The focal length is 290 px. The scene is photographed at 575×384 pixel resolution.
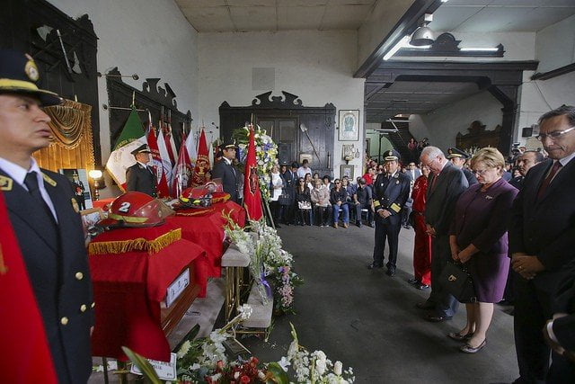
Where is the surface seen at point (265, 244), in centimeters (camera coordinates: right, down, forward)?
(-22, 51, 288)

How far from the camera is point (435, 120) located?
14930 millimetres

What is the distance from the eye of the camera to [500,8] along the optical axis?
6.80m

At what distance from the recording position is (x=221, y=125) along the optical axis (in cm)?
880

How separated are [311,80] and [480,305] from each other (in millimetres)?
7763

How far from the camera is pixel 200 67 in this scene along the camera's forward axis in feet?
28.8

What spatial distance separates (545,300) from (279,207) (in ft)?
19.9

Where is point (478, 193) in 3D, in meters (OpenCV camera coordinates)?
(1.55, 0.01, 2.38)

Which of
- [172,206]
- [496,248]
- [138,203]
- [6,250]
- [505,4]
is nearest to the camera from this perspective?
[6,250]

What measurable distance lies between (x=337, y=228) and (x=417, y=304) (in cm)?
388

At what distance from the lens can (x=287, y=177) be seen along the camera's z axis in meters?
7.60

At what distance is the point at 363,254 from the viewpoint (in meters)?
4.94

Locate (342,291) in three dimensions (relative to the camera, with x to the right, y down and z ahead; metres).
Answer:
(0.66, 1.19, 3.48)

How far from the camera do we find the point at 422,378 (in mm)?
2061

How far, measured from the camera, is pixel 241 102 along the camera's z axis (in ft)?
29.0

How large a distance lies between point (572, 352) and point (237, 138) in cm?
426

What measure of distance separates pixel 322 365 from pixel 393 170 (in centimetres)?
345

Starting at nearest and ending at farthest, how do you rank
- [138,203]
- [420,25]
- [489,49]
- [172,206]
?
[138,203] → [172,206] → [420,25] → [489,49]

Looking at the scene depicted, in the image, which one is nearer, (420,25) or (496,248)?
(496,248)

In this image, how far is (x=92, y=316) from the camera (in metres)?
1.10

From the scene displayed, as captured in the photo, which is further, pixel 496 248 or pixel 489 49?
pixel 489 49

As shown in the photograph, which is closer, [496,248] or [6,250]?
[6,250]

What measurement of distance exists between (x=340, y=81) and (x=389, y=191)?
5714 millimetres
